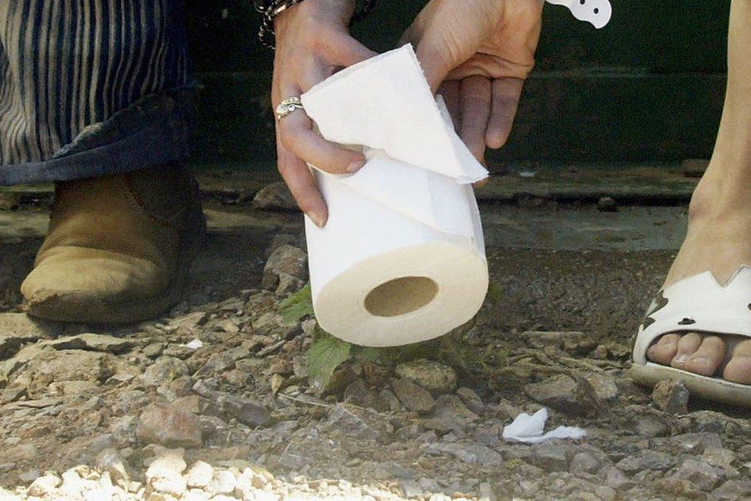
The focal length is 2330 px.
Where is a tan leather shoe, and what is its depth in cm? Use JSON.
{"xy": [116, 247], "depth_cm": 156.2}
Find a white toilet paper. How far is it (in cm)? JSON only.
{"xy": [394, 209], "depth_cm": 128.8}
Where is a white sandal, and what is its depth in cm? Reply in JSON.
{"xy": [716, 319], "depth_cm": 142.2}
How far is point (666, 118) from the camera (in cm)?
188.0
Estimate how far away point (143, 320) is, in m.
1.547
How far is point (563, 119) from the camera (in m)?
1.880
